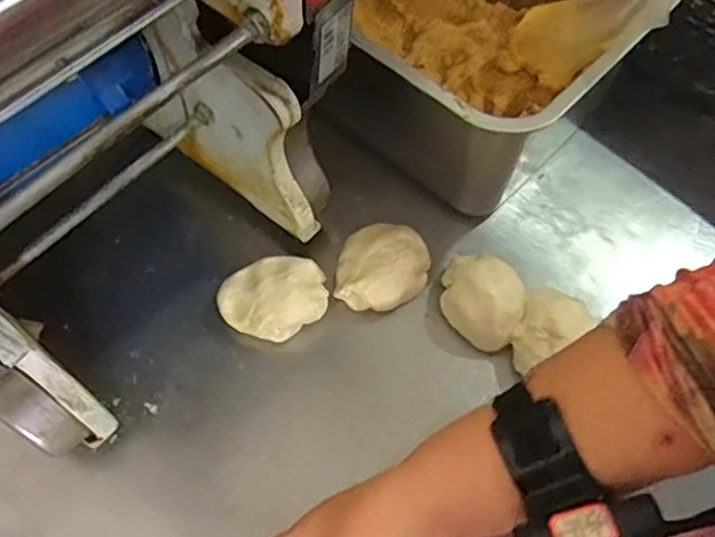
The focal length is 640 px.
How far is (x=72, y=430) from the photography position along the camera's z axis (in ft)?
1.421

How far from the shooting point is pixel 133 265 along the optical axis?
55.6 centimetres

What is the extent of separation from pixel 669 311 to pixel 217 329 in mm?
345

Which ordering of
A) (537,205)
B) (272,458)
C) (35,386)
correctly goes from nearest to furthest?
(35,386) < (272,458) < (537,205)

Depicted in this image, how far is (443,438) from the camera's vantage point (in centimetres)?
35.2

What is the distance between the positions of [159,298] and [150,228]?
6.6 centimetres

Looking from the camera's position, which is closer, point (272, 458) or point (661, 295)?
point (661, 295)

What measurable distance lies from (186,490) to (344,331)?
0.550ft

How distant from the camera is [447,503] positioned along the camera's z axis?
1.074ft

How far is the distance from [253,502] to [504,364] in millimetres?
217

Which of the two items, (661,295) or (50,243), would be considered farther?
(50,243)

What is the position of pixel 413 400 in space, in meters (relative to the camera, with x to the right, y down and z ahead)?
(0.044, 0.104, 0.503)

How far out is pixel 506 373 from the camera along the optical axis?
1.662ft

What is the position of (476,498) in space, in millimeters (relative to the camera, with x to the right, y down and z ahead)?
(61, 117, 326)

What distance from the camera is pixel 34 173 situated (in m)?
0.431

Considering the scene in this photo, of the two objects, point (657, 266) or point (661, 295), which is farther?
point (657, 266)

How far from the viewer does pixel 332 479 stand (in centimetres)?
46.9

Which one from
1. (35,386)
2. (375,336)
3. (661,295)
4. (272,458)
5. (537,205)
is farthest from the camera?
(537,205)

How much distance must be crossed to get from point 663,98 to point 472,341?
33.3 centimetres

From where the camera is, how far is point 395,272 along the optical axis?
515 mm

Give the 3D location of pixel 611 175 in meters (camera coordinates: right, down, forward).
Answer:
(0.240, -0.088, 0.599)

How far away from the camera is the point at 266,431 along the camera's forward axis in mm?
488

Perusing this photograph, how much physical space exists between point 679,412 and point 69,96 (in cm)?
41.3
